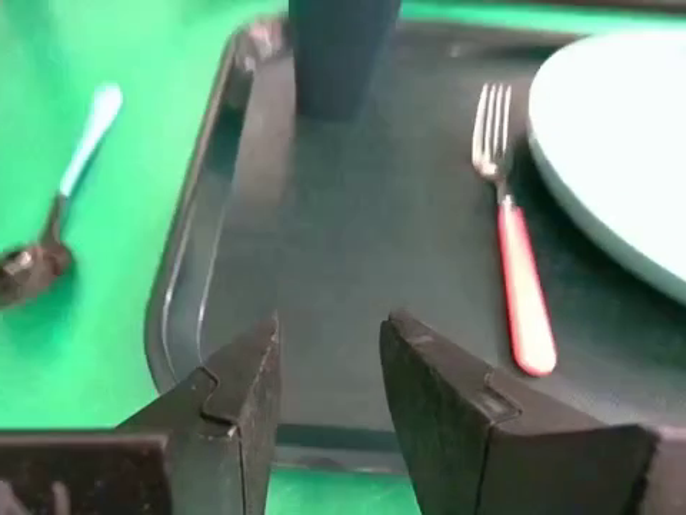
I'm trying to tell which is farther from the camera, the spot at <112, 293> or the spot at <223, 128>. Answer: The spot at <223, 128> is further away.
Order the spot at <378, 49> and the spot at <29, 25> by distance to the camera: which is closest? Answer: Closer: the spot at <378, 49>
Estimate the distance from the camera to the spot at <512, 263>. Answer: Maybe 268 mm.
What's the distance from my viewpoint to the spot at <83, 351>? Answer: 219 mm, roughly.
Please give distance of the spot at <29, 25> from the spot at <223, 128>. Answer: That's roughly 220 mm.
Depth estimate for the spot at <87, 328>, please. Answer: The spot at <87, 328> sits about 225 mm away.
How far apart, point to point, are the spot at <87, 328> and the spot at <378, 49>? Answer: Straight line: 239 mm.
